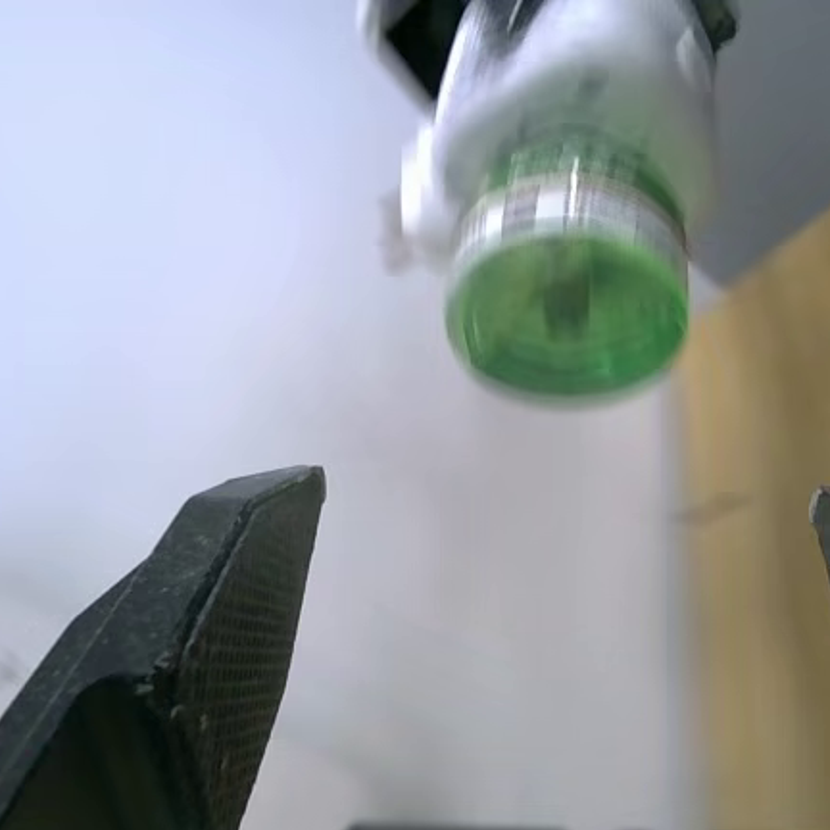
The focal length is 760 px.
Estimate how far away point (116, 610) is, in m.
0.065
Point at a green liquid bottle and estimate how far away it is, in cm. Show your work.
Position in the image: (575, 312)
Endpoints: (454, 264), (684, 264)
Apparent size = 684 - 454 = 230 px
Physical size ≈ 3.8 cm
Depth = focal length * physical size / apparent size = 760 * 3.8 / 230 = 12.6 cm
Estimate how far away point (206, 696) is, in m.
0.066
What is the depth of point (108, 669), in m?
0.059
